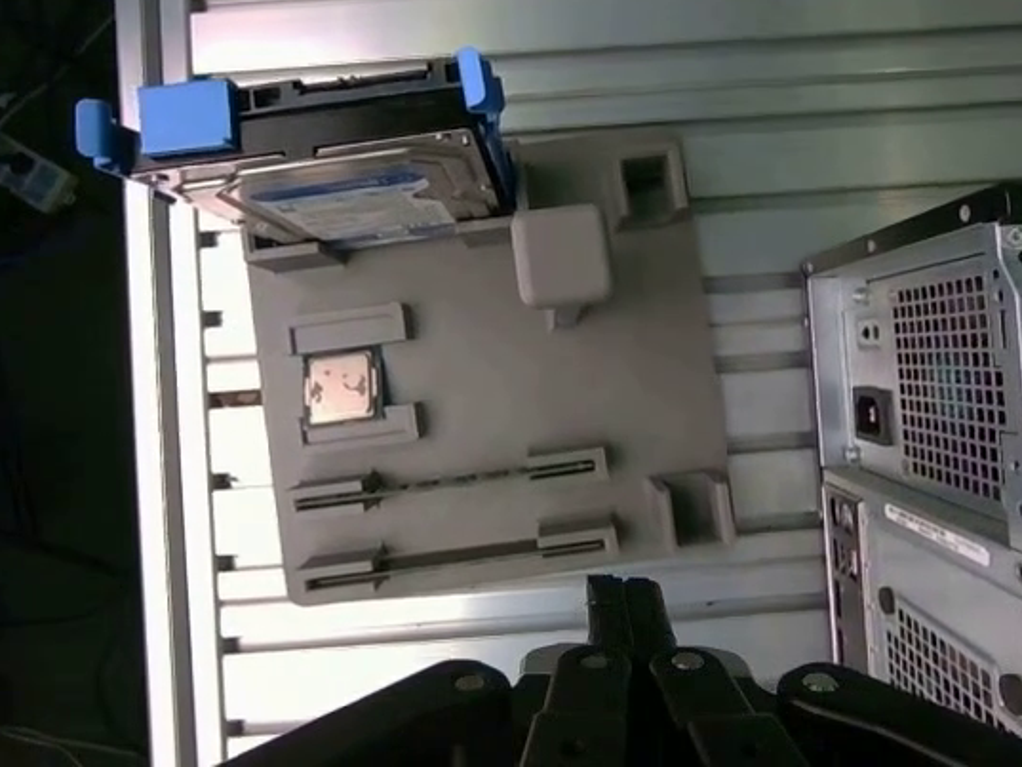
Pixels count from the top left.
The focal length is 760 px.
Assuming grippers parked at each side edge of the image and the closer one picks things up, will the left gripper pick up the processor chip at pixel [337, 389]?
Yes.

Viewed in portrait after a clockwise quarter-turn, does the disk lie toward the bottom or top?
Top.

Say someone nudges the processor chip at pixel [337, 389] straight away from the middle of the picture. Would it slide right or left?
Left.

